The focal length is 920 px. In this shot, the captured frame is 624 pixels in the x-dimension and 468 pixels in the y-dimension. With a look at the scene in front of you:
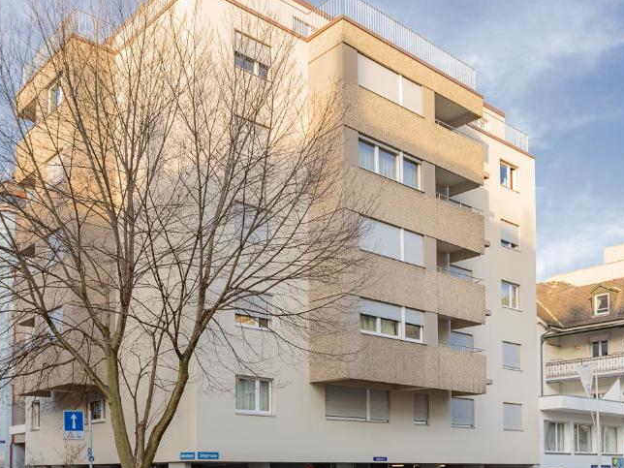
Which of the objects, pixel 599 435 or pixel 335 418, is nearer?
pixel 335 418

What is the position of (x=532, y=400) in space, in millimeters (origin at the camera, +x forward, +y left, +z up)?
(38782, -9093, -6883)

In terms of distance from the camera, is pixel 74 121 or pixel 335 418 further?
pixel 335 418

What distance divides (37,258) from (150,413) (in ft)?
20.5

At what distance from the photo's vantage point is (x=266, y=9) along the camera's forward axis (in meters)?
26.7

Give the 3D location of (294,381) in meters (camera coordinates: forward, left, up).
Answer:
(27.78, 0.54, -4.42)

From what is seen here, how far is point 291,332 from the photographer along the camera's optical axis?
90.4 ft

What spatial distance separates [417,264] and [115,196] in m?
11.5

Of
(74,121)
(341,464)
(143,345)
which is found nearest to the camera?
(74,121)

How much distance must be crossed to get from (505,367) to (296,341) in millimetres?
13120

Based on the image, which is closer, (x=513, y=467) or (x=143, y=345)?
(x=143, y=345)

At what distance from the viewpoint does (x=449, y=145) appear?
110 ft

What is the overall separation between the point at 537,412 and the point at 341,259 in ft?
59.5

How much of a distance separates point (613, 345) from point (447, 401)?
20.4 m

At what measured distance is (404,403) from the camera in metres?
31.8

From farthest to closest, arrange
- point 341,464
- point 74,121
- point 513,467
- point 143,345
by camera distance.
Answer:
1. point 513,467
2. point 341,464
3. point 143,345
4. point 74,121

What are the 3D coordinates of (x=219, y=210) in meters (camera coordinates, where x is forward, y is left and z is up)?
(21.69, 2.18, 0.55)

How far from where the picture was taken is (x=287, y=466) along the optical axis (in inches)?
1271

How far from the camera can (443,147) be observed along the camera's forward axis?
109ft

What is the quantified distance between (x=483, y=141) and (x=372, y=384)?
1382 centimetres

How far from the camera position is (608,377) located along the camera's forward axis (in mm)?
49131

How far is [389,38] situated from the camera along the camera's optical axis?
107 ft

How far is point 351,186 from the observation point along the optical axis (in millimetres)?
28237
